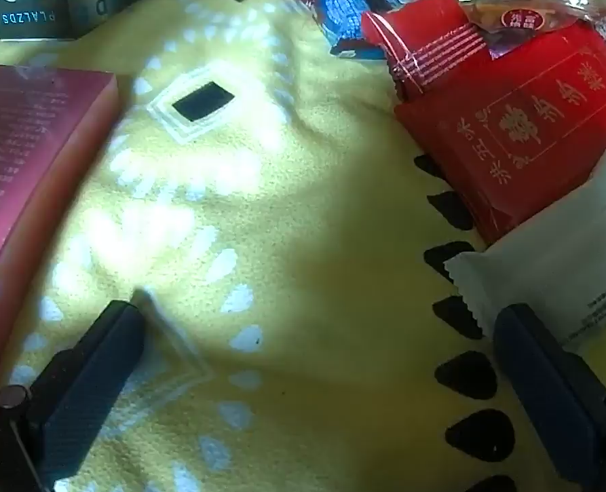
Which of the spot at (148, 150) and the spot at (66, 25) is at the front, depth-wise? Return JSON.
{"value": "spot at (148, 150)"}

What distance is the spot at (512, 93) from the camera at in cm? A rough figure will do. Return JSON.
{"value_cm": 13}

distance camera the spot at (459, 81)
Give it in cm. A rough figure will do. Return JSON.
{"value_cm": 14}

